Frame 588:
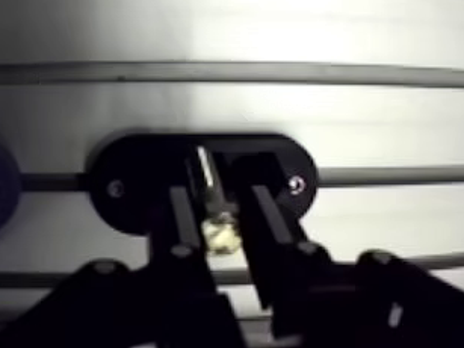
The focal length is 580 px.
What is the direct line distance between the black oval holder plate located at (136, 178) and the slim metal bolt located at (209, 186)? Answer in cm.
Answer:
6.7cm
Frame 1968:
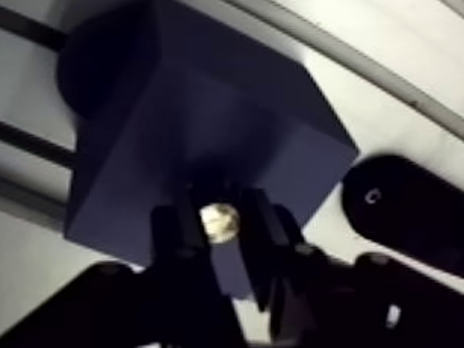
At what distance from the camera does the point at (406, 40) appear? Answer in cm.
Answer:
25.0cm
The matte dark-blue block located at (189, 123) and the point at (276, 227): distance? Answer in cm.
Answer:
4.3cm
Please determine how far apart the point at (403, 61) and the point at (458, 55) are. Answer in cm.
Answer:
3.0cm
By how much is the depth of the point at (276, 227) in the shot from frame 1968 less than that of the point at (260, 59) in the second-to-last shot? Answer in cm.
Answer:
10.3cm
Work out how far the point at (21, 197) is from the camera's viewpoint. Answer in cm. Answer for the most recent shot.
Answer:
25.9cm
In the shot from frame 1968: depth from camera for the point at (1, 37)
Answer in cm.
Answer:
21.9cm
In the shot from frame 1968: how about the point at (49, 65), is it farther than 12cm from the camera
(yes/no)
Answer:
yes
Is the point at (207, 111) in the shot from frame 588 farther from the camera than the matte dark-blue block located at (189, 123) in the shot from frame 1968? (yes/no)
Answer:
yes
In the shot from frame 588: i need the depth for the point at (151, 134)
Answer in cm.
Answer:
25.6cm
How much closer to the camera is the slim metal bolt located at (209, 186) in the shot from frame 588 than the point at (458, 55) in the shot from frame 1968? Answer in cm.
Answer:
6.8cm
